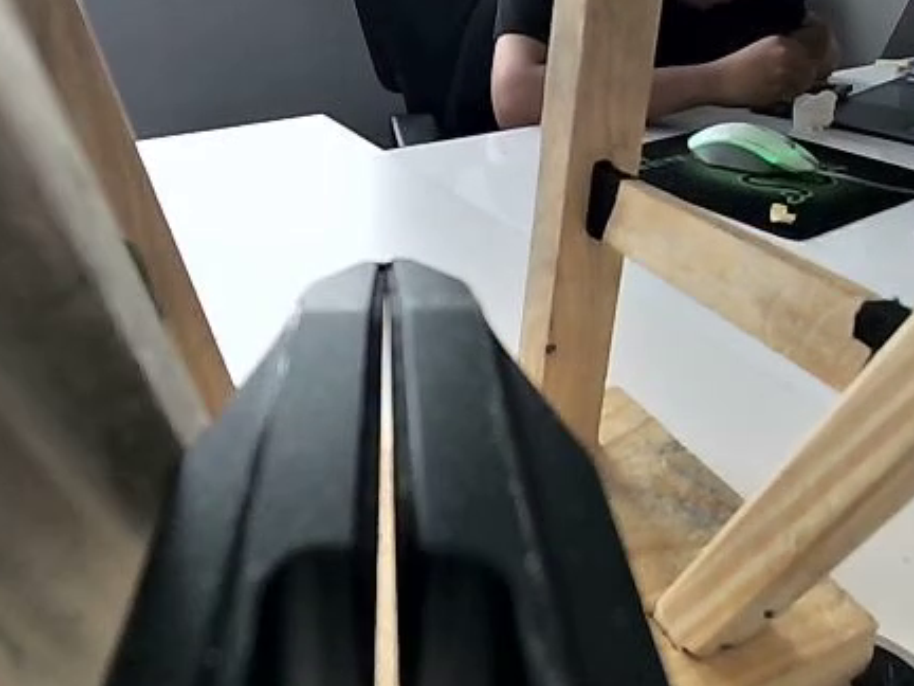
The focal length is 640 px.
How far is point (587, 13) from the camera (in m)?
0.197
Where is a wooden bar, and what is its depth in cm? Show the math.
Position in the image: (773, 293)
Opposite edges: (609, 217), (867, 345)
Apparent span = √((867 − 609)² + (345 − 217)²) = 288 px
True span ≈ 8.0 cm
Distance from the camera = focal length × true span ÷ apparent span = 640 × 8.0 ÷ 288 = 17.8 cm
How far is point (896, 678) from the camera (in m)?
0.210
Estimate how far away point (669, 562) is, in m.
0.228
